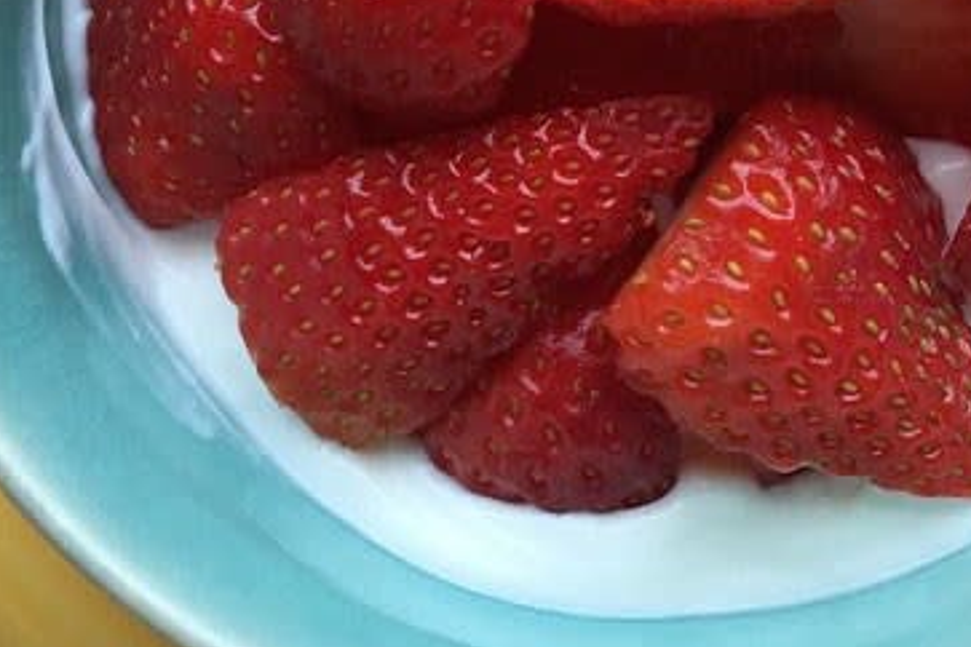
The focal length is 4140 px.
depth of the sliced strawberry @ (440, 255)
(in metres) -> 0.348 metres.
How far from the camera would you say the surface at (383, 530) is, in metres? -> 0.361 metres.
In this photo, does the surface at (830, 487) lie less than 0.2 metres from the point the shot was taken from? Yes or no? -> No.
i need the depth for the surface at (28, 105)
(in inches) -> 14.2 inches.
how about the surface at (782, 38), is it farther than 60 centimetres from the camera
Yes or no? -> No.
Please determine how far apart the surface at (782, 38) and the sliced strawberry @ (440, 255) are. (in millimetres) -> 35 millimetres.
